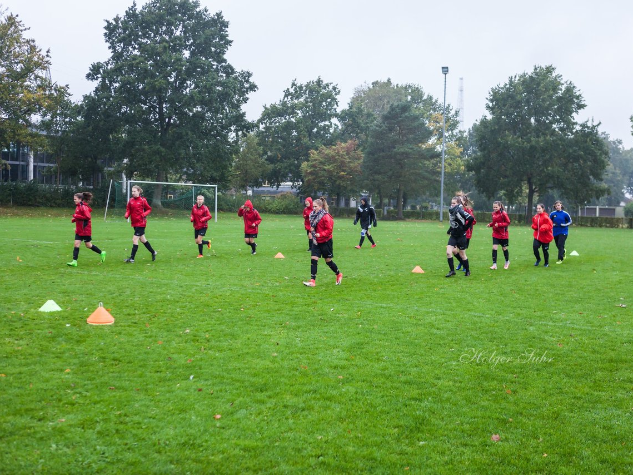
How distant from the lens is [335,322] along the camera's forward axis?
8.50 m

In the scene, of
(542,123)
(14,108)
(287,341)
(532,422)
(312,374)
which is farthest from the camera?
(542,123)

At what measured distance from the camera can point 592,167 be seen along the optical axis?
55762 millimetres

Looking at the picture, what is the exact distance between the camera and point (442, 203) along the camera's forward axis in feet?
165

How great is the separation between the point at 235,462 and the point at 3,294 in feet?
24.9

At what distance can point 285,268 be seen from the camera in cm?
1481

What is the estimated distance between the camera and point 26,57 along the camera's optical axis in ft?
142

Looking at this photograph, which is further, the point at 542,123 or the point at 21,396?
the point at 542,123

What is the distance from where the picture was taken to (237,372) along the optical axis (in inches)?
237

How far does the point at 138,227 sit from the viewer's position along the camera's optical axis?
50.9ft

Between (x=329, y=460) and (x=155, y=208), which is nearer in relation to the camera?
(x=329, y=460)

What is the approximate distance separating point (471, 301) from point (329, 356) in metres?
4.67

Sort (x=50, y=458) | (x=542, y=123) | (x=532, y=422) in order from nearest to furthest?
(x=50, y=458) → (x=532, y=422) → (x=542, y=123)

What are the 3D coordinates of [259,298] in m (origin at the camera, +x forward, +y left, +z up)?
(10.30, 1.01, -1.10)

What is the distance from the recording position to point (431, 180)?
63.2 metres

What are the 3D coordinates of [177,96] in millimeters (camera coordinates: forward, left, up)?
(48818, 11740, 11866)

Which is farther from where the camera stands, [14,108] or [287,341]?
[14,108]

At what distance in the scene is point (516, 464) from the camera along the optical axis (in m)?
4.16

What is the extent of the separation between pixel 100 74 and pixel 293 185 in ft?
95.2

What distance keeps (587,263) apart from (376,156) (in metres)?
46.1

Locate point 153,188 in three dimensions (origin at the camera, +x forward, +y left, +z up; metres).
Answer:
(48.14, 13.55, 4.08)

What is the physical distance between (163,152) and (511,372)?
45422 millimetres

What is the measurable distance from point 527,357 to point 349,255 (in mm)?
12055
